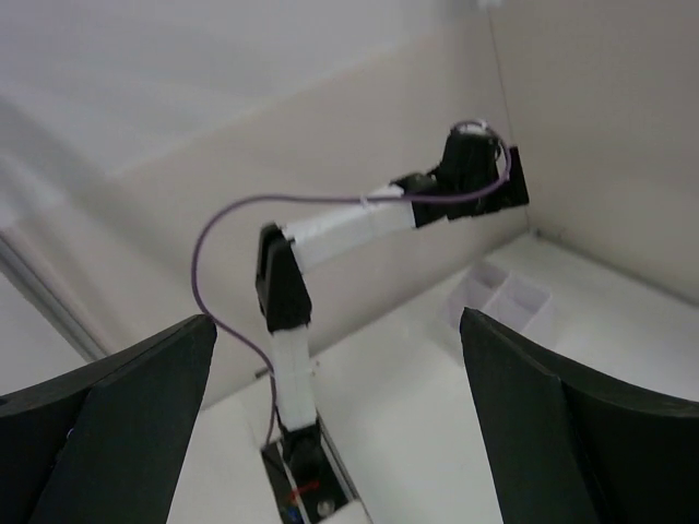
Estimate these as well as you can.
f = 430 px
Would the spot at 34,51 be farther from the viewpoint than the spot at 618,103? Write 1 for yes and 0 for no.
0
is the tray @ 506,295 closer than 0.41m to the camera
Write 1 for yes and 0 for no.
0
depth check: the spot at 426,455 beyond the spot at 346,108? Write 1 for yes and 0 for no.
0
From this vantage point, how far off is the spot at 419,498? (Unit: metres) Number only.
0.679
What's the distance to the spot at 118,295 from the camera position? (Unit: metres) Number only.
0.848
How far into the scene is the spot at 360,137, counting from the camera? (Unit: metres) Number only.
0.912
